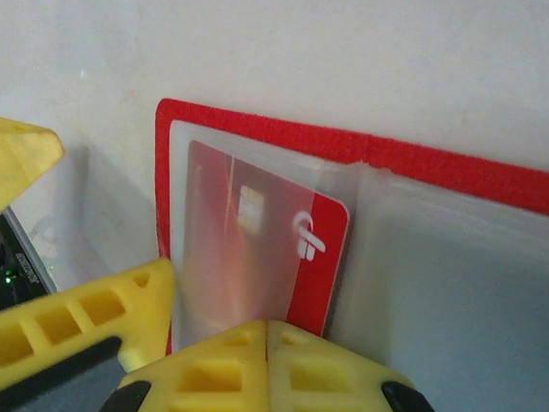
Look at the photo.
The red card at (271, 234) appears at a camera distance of 100 mm.
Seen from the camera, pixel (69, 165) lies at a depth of 208 mm.
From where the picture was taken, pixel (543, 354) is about 62 mm away.
